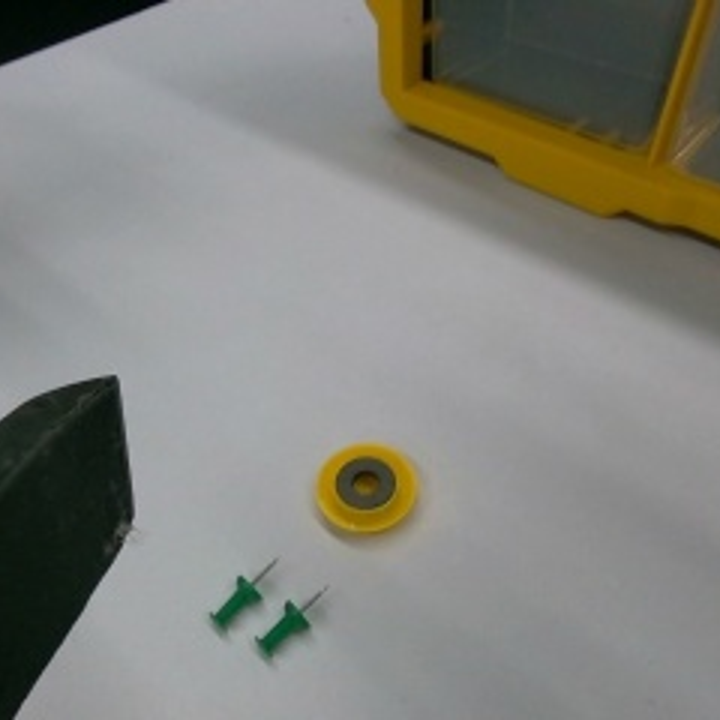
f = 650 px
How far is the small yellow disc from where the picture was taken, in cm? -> 19.1
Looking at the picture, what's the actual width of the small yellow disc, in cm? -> 2.9
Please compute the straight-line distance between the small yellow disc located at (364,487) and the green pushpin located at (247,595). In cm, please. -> 4.4
